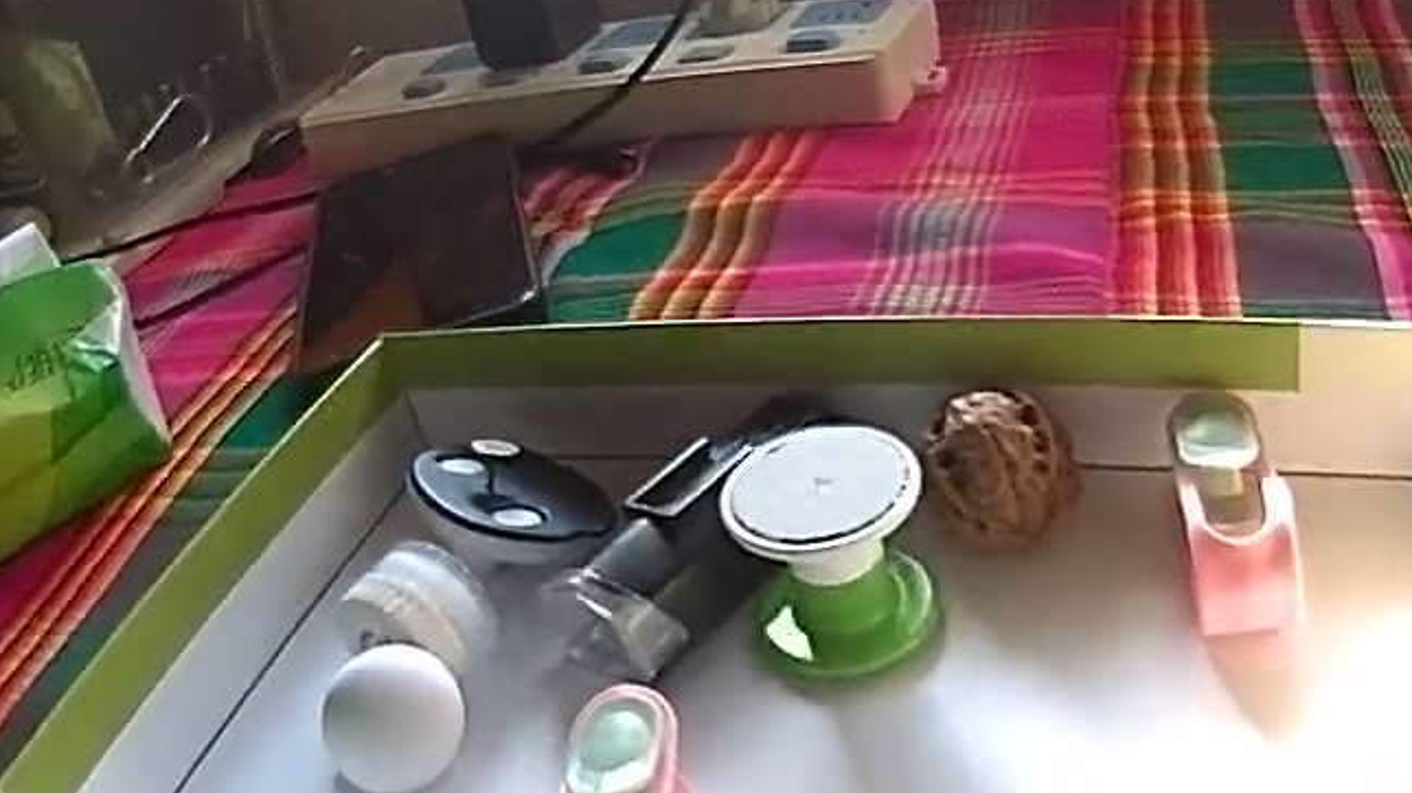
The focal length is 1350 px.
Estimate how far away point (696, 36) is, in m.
0.47
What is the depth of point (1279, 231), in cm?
33.5
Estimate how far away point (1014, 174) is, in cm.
39.3
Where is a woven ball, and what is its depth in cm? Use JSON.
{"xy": [1003, 472], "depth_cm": 23.7}
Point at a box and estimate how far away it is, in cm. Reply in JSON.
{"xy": [1369, 789], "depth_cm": 19.7}
